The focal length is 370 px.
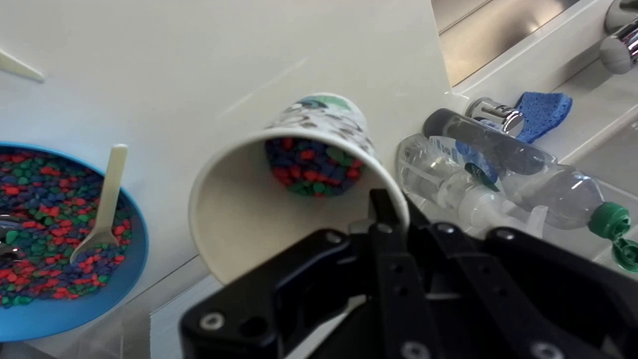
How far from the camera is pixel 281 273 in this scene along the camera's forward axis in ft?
0.337

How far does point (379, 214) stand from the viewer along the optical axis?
5.69 inches

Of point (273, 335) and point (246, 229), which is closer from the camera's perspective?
point (273, 335)

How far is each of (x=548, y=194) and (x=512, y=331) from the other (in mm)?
283

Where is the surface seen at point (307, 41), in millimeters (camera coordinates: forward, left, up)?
(345, 14, 131)

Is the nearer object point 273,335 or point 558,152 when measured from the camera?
point 273,335

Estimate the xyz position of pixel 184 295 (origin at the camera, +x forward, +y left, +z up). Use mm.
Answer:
(409, 154, -129)

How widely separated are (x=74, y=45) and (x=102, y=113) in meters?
0.054

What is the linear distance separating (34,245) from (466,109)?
18.25 inches

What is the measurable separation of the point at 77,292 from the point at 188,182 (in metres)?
0.134

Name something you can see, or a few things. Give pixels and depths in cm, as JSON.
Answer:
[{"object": "bowl", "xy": [60, 319], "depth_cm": 31.3}, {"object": "white patterned paper cup", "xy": [219, 204], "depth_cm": 17.1}, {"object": "pale spoon", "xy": [106, 200], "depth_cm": 27.4}]

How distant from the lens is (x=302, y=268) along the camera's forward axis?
10.5cm

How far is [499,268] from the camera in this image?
0.102 meters

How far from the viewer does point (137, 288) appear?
39.3 cm

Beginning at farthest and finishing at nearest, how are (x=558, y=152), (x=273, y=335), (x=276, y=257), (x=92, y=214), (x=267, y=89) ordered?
(x=558, y=152) → (x=267, y=89) → (x=92, y=214) → (x=276, y=257) → (x=273, y=335)

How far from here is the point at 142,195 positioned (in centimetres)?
35.0

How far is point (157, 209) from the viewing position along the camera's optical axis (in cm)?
36.2

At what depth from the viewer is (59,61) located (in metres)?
0.277
